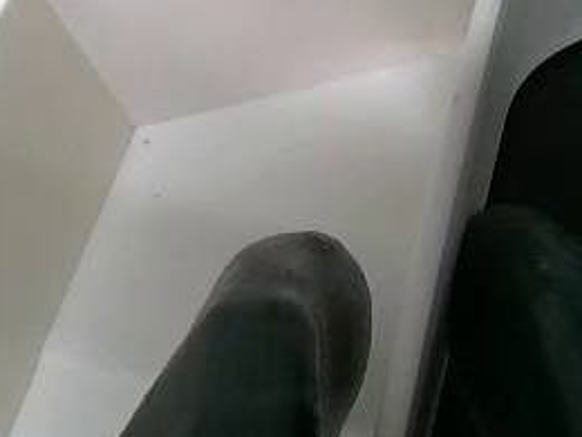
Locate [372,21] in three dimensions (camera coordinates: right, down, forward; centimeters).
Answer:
(1.3, -3.1, 13.9)

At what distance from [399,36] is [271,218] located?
3.5 cm

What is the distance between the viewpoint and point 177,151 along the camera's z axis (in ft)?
0.506

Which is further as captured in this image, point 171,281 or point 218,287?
point 171,281

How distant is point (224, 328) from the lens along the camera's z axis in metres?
0.070

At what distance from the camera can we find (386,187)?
0.141 metres

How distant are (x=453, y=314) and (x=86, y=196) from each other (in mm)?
78

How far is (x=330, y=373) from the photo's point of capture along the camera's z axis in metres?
0.078

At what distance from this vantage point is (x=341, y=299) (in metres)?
0.085

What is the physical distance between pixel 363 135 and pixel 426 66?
0.016 metres

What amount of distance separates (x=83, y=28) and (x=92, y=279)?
40mm

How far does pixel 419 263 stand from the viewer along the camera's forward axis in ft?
0.270

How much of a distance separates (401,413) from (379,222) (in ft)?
0.212

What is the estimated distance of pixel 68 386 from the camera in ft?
0.457

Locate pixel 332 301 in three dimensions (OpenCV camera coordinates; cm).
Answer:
(0.4, 0.8, 8.1)

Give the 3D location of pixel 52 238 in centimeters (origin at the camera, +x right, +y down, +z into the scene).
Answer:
(-3.7, 0.3, 14.2)

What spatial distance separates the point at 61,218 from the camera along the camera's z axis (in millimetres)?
144

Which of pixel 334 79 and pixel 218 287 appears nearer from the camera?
pixel 218 287

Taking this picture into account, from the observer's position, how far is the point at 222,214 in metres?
0.146
